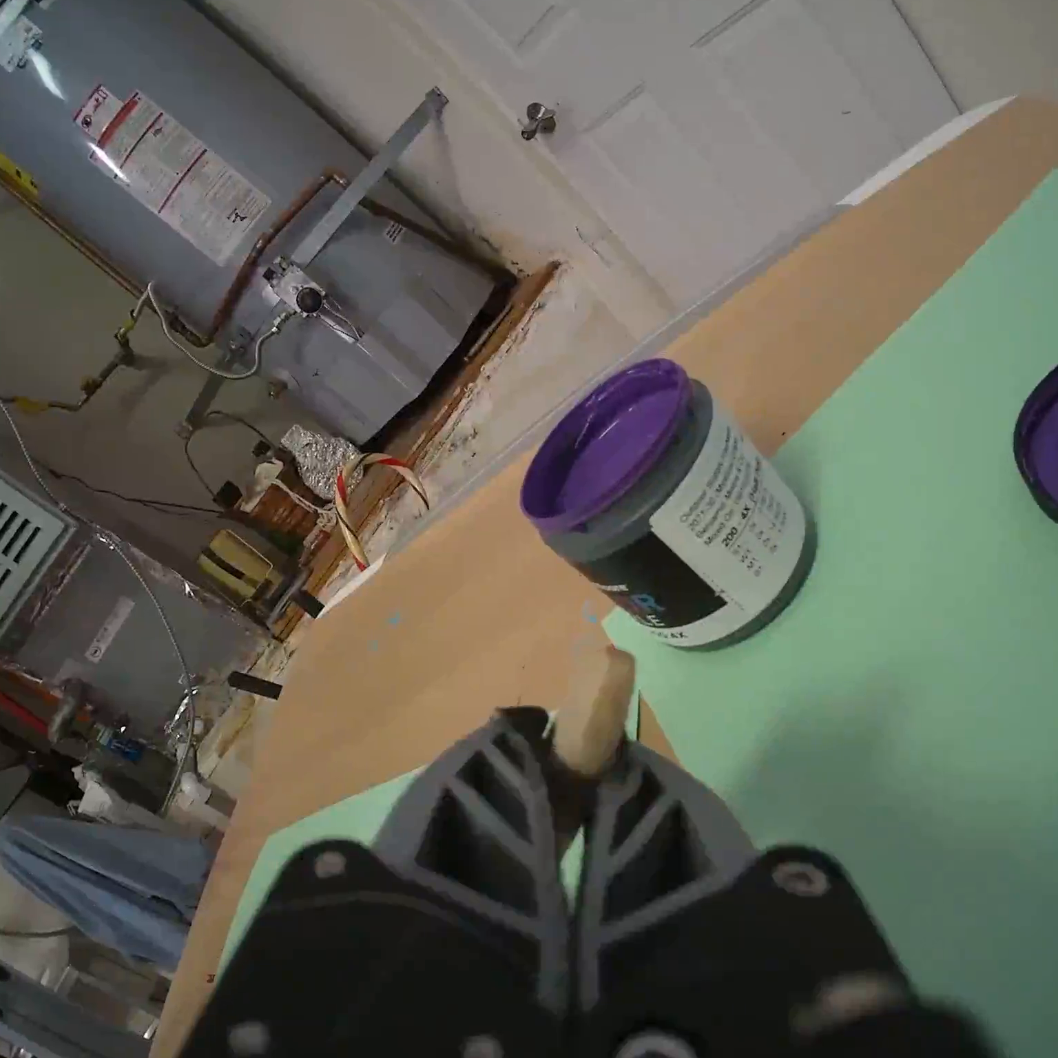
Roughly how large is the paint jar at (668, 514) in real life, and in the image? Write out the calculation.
Real size ≈ 10.2 cm
Opposite edges: (575, 406), (763, 624)
Size in pixels = √((763 - 575)² + (624 - 406)²) = 288 px
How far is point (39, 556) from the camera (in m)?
1.143
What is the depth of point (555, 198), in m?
1.519
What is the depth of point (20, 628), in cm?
125.2
